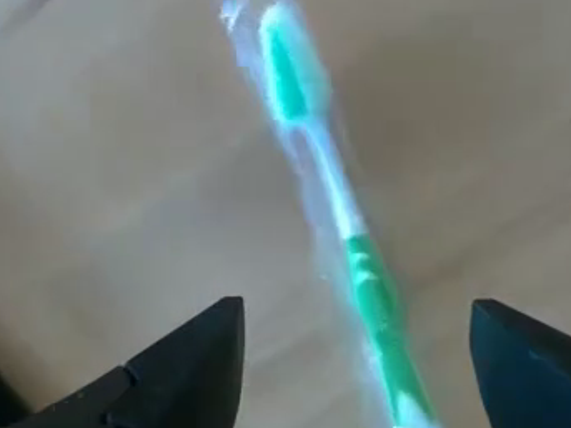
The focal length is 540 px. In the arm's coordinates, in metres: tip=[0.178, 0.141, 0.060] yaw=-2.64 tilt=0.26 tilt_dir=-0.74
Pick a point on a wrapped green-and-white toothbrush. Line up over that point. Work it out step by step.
Wrapped green-and-white toothbrush: at (345, 250)
Going straight down, the gripper lands at: (355, 278)
Error right in the image: about -0.003 m
Error up in the image: about 0.009 m
Image right, in the arm's axes = (cos(yaw), sin(yaw)) = (cos(-2.64), sin(-2.64)) = (-0.877, -0.481)
Image up, in the arm's axes = (-sin(yaw), cos(yaw)) = (0.481, -0.877)
Move = error right * image right + error up * image up = -0.003 * (-0.877, -0.481) + 0.009 * (0.481, -0.877) = (0.007, -0.006) m
Goal = tip + move = (0.178, 0.141) + (0.007, -0.006) = (0.185, 0.135) m
Distance to move = sqrt(0.007^2 + (-0.006)^2) = 0.009 m
Lined up before moving (within 0.02 m)? 0.009 < 0.02, so yes
